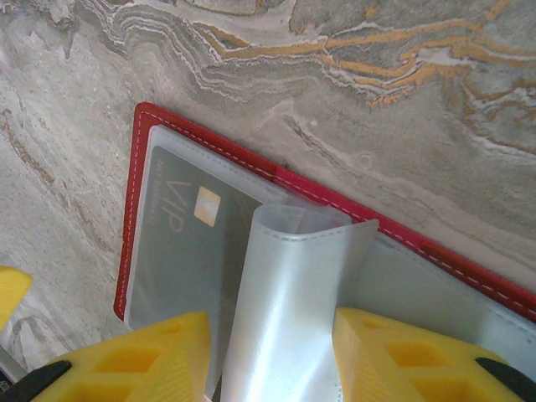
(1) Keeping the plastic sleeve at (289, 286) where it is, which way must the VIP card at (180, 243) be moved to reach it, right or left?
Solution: Right.
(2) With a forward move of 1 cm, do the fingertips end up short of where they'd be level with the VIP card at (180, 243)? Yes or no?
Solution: Yes.
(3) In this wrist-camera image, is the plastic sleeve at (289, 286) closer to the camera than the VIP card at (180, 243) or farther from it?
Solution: Closer.
